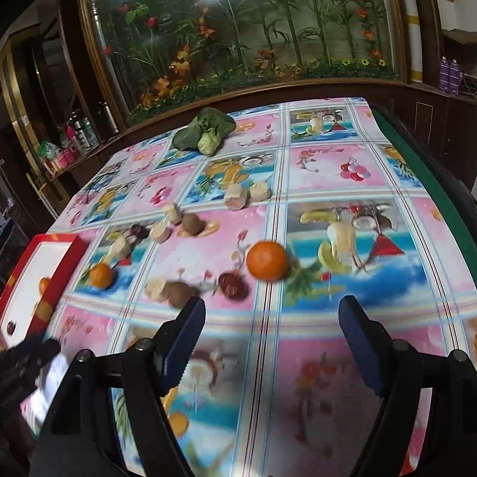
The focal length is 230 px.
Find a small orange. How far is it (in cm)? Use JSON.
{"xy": [268, 264], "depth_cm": 16.8}
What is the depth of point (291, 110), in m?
0.42
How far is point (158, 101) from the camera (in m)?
1.08
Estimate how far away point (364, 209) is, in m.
0.22
